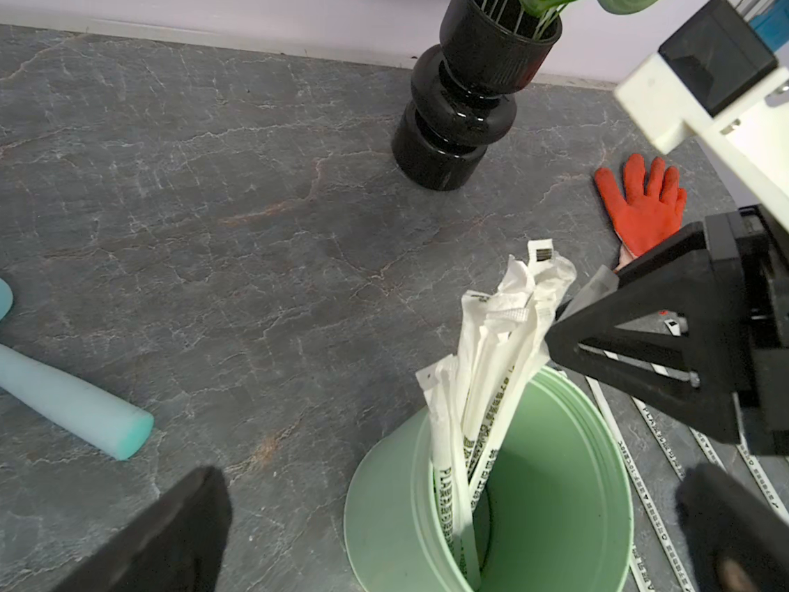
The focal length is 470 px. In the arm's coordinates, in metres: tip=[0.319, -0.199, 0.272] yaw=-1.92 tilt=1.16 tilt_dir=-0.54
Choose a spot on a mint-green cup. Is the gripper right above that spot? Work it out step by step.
Mint-green cup: at (557, 570)
Going straight down, the gripper lands at: (279, 570)
Error right in the picture ≈ 0.121 m
Error up in the picture ≈ -0.003 m
Picture right, in the arm's axes = (cos(yaw), sin(yaw)) = (cos(-1.92), sin(-1.92)) = (-0.342, -0.940)
Picture up, in the arm's axes = (-sin(yaw), cos(yaw)) = (0.940, -0.342)
Move = error right × picture right + error up × picture up = 0.121 × (-0.342, -0.940) + (-0.003) × (0.940, -0.342) = (-0.044, -0.113) m
New position = tip + move = (0.319, -0.199) + (-0.044, -0.113) = (0.275, -0.312) m
Length of the move = √((-0.044)² + (-0.113)²) = 0.121 m
Lined up (within 0.02 m)? 0.121 ≥ 0.02, so no
